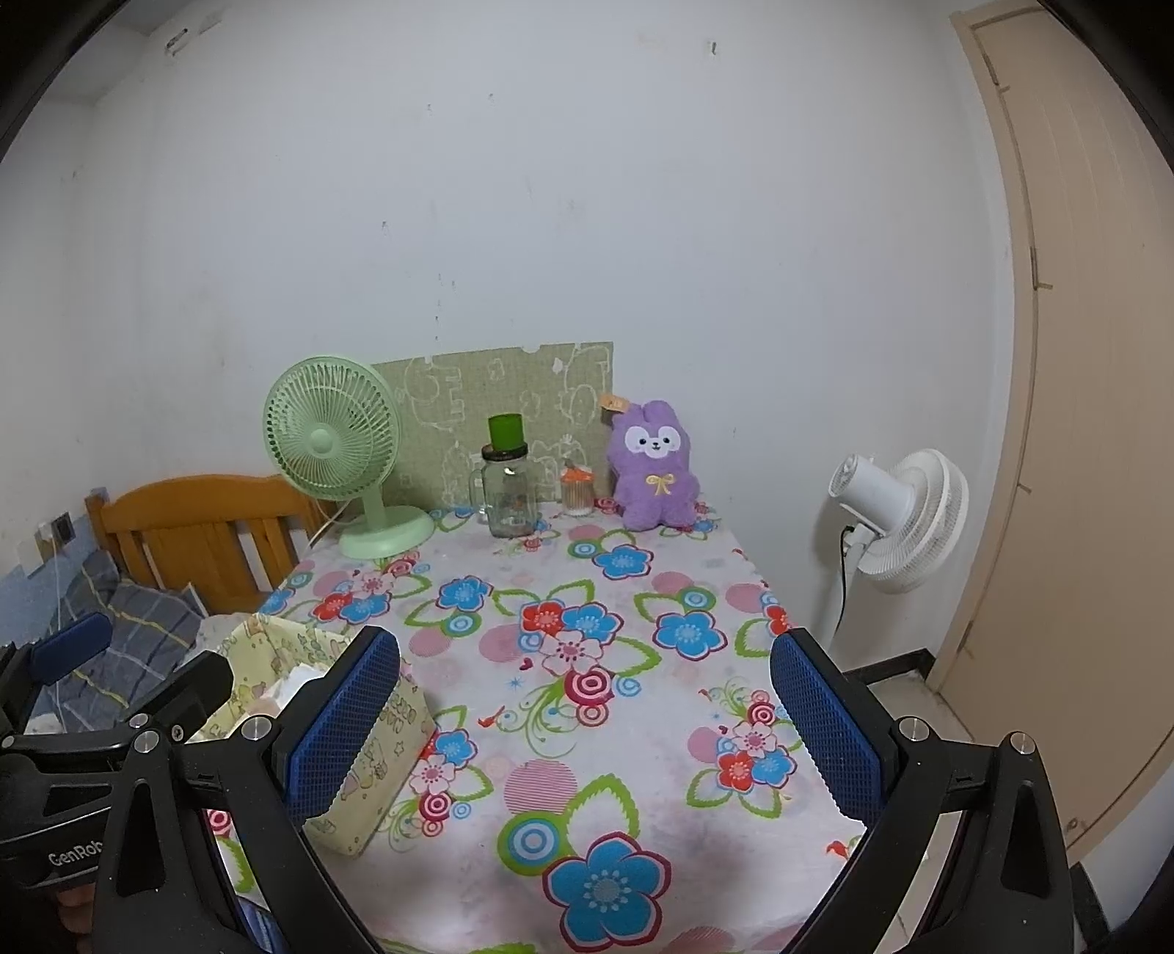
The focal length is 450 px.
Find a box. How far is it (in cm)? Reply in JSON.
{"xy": [389, 761], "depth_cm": 28.6}
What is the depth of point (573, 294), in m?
0.714
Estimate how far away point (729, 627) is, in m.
0.480
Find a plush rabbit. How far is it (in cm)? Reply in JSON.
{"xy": [657, 467], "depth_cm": 70.8}
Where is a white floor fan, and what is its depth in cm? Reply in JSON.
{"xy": [903, 518], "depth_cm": 67.8}
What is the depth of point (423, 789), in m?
0.301
